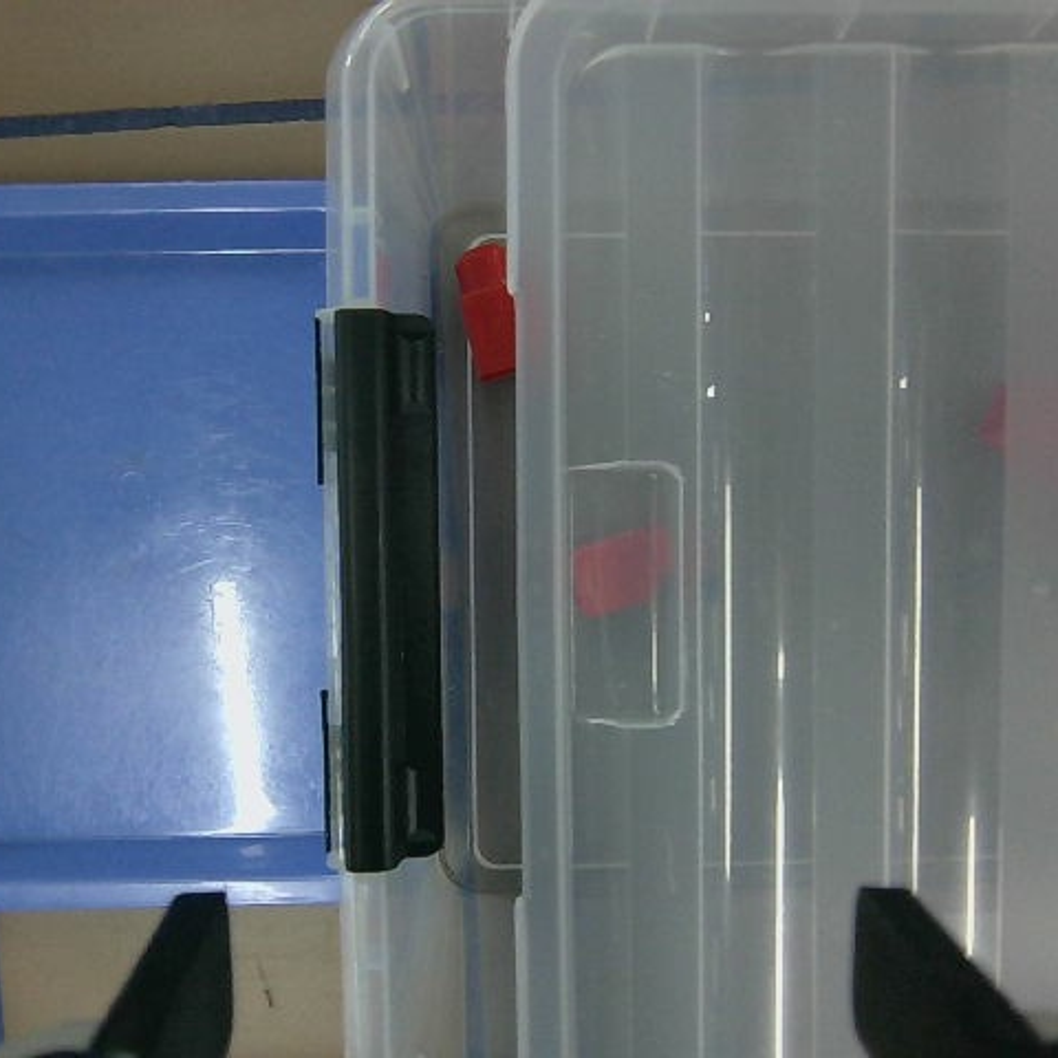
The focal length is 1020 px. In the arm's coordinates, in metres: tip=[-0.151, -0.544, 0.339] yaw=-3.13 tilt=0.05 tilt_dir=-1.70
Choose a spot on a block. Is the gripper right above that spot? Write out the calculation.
Block: pixel (486, 309)
Where the gripper would land: (489, 615)
Offset right in the image ≈ -0.001 m
Offset up in the image ≈ 0.142 m
Image right, in the arm's axes = (cos(yaw), sin(yaw)) = (cos(-3.13), sin(-3.13)) = (-1.000, -0.012)
Image up, in the arm's axes = (-sin(yaw), cos(yaw)) = (0.012, -1.000)
Move = offset right × image right + offset up × image up = -0.001 × (-1.000, -0.012) + 0.142 × (0.012, -1.000) = (0.003, -0.142) m
New position = tip + move = (-0.151, -0.544) + (0.003, -0.142) = (-0.148, -0.686) m
Length of the move = √(0.003² + (-0.142)²) = 0.142 m
Lined up (within 0.02 m)? 0.142 ≥ 0.02, so no
